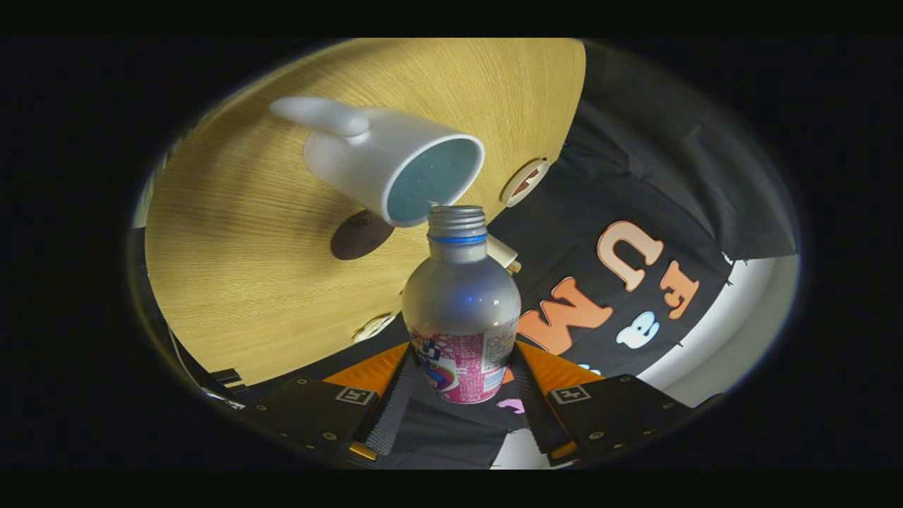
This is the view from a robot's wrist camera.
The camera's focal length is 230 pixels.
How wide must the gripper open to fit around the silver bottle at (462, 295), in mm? about 62 mm
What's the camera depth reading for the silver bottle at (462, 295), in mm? about 103 mm
